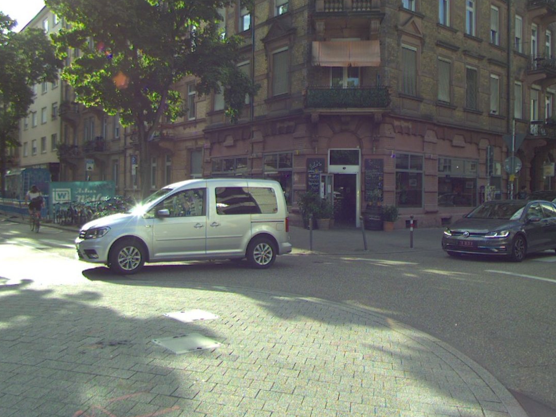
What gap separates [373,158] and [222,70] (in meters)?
7.15

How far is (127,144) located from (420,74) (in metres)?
20.4

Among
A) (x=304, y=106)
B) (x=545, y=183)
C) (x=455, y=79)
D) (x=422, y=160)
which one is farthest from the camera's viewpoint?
(x=545, y=183)

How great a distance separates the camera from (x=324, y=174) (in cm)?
2020

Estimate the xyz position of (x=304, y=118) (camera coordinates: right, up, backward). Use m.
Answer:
(1.05, 3.55, -20.44)

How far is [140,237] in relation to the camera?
9351 millimetres

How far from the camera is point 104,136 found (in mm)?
36429

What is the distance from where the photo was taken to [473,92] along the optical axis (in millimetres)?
25186

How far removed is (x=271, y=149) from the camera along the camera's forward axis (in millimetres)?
21850

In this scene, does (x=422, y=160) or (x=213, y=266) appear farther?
(x=422, y=160)

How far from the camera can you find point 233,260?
10.7m

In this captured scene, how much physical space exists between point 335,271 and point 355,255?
2.53m

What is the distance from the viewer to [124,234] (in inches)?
368

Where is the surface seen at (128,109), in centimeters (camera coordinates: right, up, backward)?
(-607, 384, -1996)

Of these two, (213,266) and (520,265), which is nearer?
(213,266)

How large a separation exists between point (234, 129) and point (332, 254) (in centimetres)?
1342

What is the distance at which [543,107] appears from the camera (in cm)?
3100

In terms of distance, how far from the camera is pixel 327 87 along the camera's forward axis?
19.5m

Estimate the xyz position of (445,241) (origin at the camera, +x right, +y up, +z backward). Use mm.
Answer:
(4104, -769, -12731)

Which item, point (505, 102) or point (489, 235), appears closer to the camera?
point (489, 235)

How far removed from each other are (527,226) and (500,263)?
2.24 metres

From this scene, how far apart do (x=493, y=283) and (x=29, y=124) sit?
181 feet

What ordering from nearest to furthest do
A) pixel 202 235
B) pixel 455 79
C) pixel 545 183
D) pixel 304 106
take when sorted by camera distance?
pixel 202 235 < pixel 304 106 < pixel 455 79 < pixel 545 183
